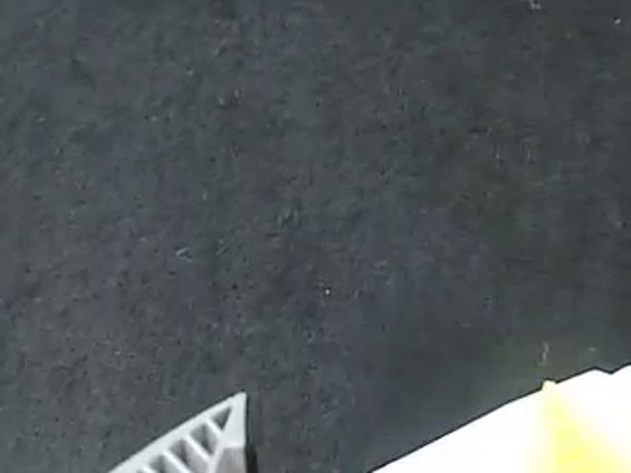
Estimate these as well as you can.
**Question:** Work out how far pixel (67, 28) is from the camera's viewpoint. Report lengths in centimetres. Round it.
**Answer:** 19 cm

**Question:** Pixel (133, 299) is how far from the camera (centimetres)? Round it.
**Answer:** 17 cm

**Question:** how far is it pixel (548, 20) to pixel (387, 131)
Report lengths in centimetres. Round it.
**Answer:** 4 cm

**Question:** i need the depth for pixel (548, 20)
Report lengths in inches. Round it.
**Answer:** 7 in

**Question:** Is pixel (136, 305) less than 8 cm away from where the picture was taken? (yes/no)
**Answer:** no

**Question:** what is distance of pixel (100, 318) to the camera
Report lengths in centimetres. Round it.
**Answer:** 17 cm

